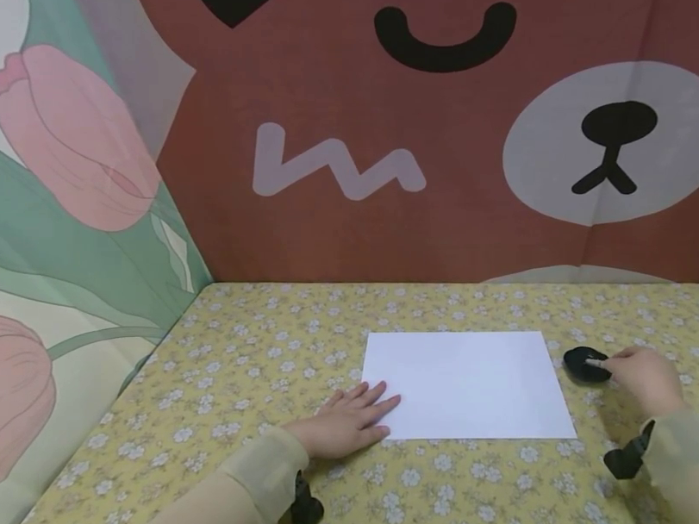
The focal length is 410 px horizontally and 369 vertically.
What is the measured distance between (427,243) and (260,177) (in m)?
0.318

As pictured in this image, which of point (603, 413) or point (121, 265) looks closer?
point (603, 413)

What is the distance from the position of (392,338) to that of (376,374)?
0.281 ft

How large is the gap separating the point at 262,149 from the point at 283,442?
0.493 metres

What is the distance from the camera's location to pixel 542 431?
0.503 metres

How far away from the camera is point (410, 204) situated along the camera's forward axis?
2.352 feet

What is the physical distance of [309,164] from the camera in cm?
70.3

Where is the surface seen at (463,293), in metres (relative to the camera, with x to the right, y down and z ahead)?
(0.221, 0.068, 0.768)

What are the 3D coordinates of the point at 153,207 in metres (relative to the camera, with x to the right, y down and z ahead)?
(-0.322, -0.101, 0.755)

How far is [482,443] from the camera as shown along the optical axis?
505 mm

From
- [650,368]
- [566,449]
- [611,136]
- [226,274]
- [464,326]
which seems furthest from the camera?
[226,274]

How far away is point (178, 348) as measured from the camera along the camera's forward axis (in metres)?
0.753

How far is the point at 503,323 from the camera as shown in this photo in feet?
2.250

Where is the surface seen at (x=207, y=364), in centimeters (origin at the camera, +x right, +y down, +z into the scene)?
(-22.6, 18.6, 70.8)

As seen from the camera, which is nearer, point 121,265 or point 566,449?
point 566,449

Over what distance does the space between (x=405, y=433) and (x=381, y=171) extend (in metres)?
0.446

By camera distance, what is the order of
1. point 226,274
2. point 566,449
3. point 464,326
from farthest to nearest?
point 226,274 → point 464,326 → point 566,449

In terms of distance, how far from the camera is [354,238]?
78.3 cm

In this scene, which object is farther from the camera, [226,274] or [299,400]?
[226,274]

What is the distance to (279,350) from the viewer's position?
2.323 feet

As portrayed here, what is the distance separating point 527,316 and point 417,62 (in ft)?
1.607

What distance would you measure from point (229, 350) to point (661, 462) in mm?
633

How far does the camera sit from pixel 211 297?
87.0cm
